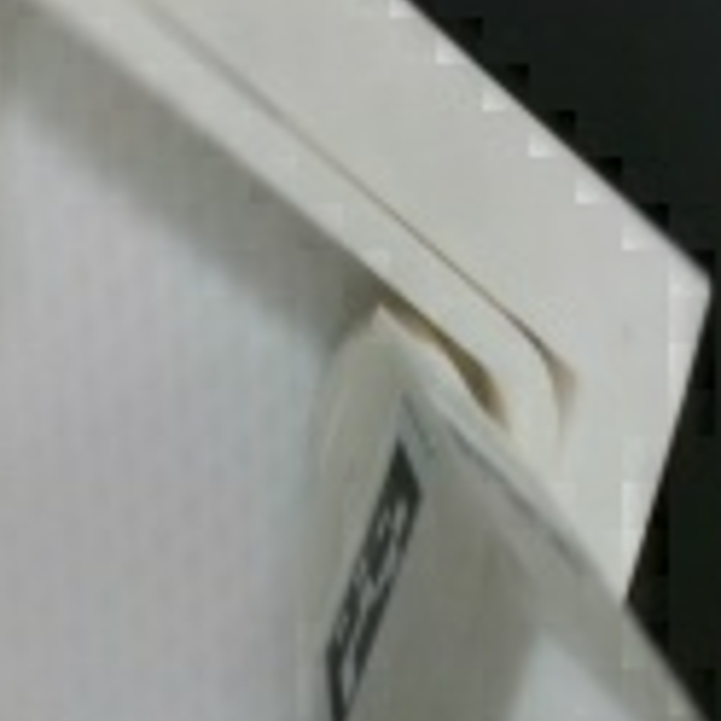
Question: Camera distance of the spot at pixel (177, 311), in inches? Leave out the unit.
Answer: 7.6

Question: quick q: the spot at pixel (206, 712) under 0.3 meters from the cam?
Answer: yes

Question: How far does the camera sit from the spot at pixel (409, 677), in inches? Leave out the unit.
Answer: 3.3

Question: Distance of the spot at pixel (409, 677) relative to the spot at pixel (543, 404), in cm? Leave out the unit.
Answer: 9.6

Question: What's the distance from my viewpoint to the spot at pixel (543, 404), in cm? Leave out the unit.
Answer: 17.4

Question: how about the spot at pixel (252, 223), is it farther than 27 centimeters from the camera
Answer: no

